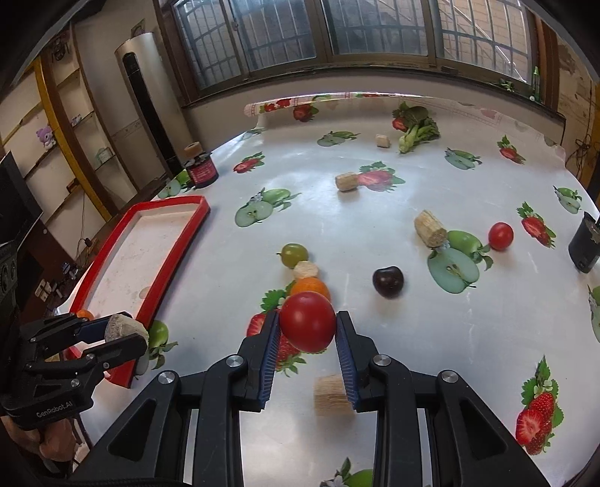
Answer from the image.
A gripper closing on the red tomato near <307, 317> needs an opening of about 2.8 cm.
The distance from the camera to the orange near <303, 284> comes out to 19.0 cm.
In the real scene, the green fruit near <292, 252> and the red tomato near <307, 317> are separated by 12.5 cm, point to point.
